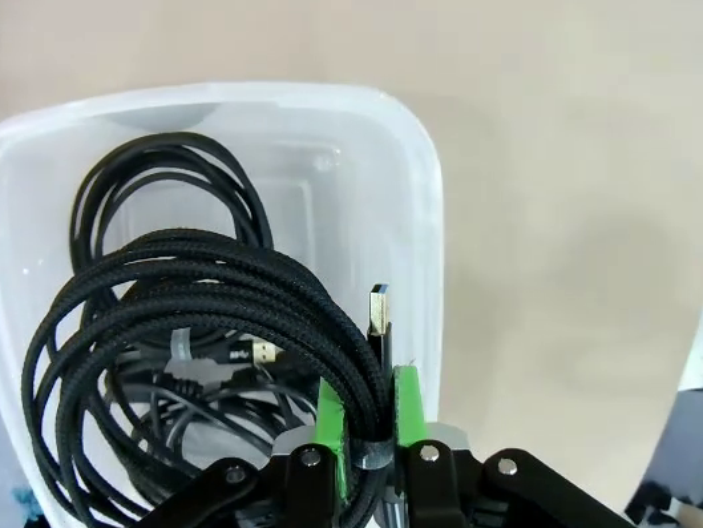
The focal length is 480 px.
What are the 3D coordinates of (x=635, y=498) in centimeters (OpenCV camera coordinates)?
(129.7, 107.0, 175.0)

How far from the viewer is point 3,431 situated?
4.153ft

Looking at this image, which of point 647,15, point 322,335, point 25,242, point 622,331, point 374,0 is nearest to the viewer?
point 322,335

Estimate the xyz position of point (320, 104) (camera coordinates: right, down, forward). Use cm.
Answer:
(-1.2, -6.0, 17.6)

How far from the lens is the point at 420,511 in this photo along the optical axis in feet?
0.280

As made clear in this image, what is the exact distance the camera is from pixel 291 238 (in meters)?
0.294

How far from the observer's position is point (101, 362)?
0.121 meters

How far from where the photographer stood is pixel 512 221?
32.0 cm

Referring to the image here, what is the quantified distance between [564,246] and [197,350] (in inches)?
10.31

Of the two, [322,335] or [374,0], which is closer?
[322,335]

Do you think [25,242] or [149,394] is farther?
[149,394]

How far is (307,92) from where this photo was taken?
170mm

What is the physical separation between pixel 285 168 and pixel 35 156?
5.64 inches

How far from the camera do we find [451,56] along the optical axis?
28.2cm

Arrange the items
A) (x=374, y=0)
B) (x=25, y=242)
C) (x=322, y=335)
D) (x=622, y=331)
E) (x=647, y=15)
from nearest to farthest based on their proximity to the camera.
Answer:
1. (x=322, y=335)
2. (x=25, y=242)
3. (x=374, y=0)
4. (x=647, y=15)
5. (x=622, y=331)

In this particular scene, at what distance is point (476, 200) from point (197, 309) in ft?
0.769

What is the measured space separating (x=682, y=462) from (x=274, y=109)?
8.019 ft

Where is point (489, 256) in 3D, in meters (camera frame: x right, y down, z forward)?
(0.096, -0.006, 0.326)

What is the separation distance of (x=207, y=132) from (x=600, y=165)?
0.887 feet

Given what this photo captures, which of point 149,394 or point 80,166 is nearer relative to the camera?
point 80,166

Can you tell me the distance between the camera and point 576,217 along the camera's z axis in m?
0.327

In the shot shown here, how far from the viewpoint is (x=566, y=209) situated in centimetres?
32.4

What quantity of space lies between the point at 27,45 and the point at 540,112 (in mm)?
347
